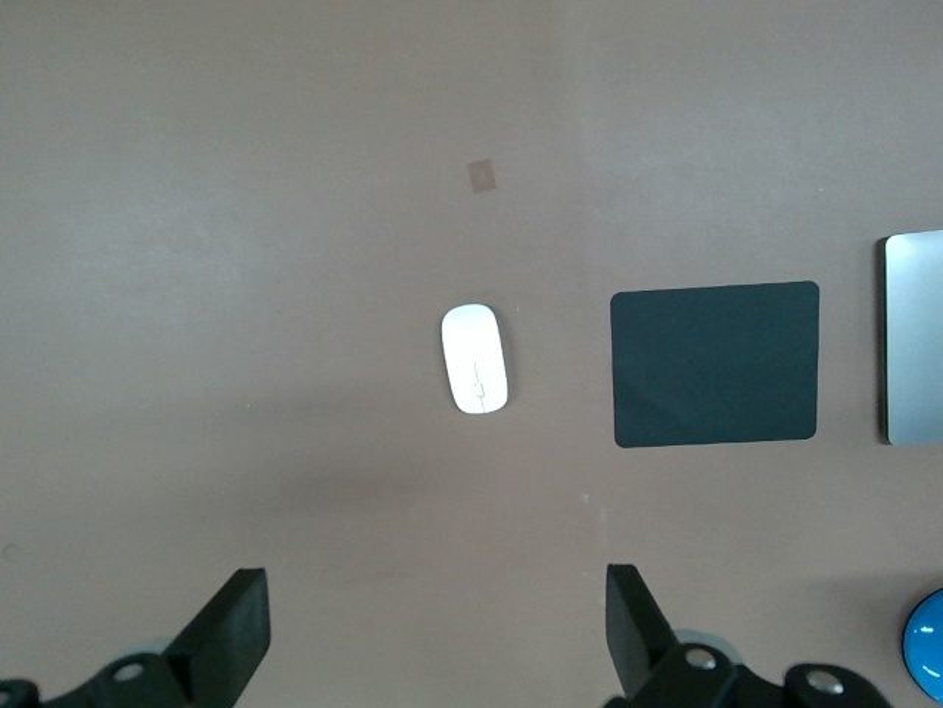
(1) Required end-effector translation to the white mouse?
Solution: 0.3 centimetres right / 6.1 centimetres up / 42.7 centimetres forward.
